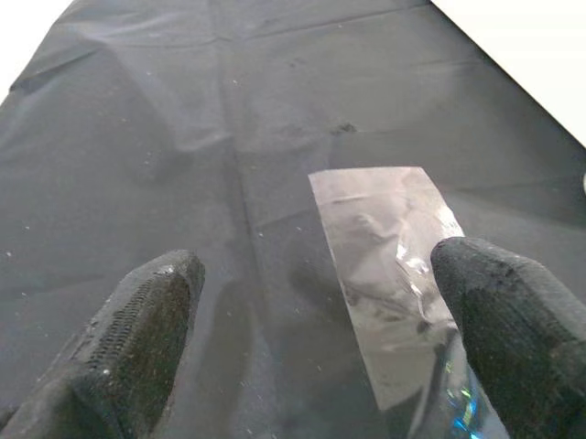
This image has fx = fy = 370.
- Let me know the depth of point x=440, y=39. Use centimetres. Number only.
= 31.7
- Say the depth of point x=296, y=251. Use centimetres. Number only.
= 16.8
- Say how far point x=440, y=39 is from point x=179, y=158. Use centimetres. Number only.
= 24.4
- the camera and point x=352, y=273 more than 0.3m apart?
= No
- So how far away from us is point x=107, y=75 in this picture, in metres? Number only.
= 0.310
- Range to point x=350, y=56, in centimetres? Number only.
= 30.4
